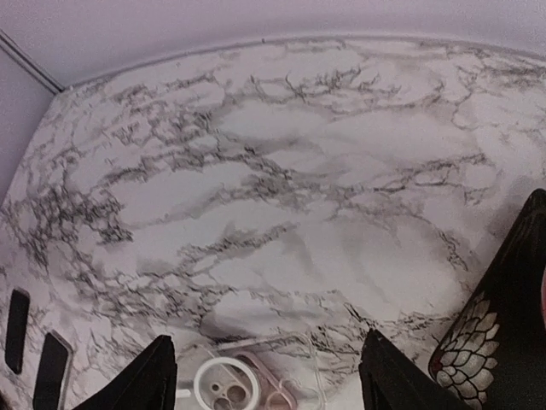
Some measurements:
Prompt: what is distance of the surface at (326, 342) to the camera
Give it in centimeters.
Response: 22.4cm

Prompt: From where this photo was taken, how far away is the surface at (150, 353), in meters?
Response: 0.078m

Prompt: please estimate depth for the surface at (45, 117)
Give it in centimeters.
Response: 61.5cm

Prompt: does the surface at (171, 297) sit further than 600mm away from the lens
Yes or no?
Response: no

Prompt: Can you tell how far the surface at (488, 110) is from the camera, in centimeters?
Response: 25.0cm

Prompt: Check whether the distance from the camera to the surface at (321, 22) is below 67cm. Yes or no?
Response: yes

